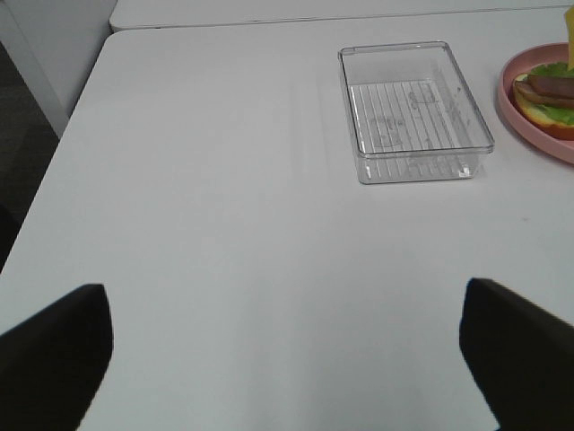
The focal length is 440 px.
Give the range difference of point <117, 136> relative to point <448, 334>. Report lengths in millimetres. Leave out the unit. Answer: 174
i need the depth for point <326, 363>
Report lengths in millimetres. Leave out the unit. Answer: 351
Is point <527, 34> more in the foreground than point <260, 187>? Reply YES or NO. Answer: NO.
how far away is point <538, 13> from the camera in this shot
Report lengths in millimetres. Leave out the unit. Answer: 670
Need depth of point <133, 77> from the camera. Report lengths in millimetres. Leave out the unit. Answer: 611
Point <538, 13> from point <326, 363>, distance (millimetres)? Leave out the unit. Answer: 621
How far do you reckon point <448, 334> is from point <527, 34> (millimetres)? Leave out the unit. Answer: 487
